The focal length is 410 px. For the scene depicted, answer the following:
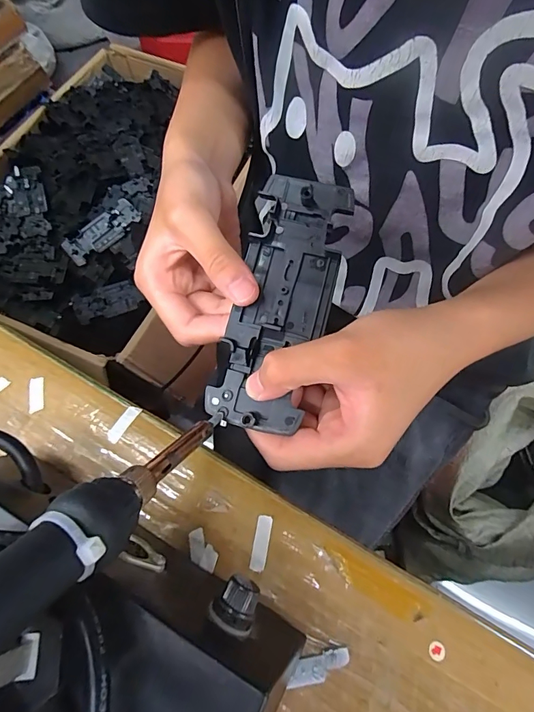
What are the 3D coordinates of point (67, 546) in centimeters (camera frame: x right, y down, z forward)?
(-5.0, 4.7, 11.1)

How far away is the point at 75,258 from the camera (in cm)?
66.2

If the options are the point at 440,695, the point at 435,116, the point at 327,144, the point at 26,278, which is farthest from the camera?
the point at 26,278

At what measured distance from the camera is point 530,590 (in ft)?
2.99

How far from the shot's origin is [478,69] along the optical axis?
0.604 feet

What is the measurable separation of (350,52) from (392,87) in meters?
0.03

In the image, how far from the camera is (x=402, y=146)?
237 millimetres

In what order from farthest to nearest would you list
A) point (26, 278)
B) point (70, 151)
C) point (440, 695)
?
point (70, 151) → point (26, 278) → point (440, 695)

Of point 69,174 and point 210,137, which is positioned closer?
point 210,137

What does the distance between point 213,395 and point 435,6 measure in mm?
205

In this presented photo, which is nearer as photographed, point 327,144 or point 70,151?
point 327,144

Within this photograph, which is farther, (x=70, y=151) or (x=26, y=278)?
(x=70, y=151)

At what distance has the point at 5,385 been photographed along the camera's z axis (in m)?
0.21

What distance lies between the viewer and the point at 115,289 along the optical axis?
654 millimetres

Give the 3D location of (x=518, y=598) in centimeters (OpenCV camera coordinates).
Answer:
(53.8, 51.2, 91.0)

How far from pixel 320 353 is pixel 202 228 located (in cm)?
8.6

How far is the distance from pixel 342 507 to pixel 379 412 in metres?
0.23

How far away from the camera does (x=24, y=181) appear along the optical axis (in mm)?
682

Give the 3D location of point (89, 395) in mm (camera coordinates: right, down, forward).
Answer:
(-85, 18, 205)

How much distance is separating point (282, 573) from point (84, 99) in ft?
3.21

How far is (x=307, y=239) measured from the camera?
0.670 ft

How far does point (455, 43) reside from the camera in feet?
0.59

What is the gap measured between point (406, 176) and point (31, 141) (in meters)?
0.79
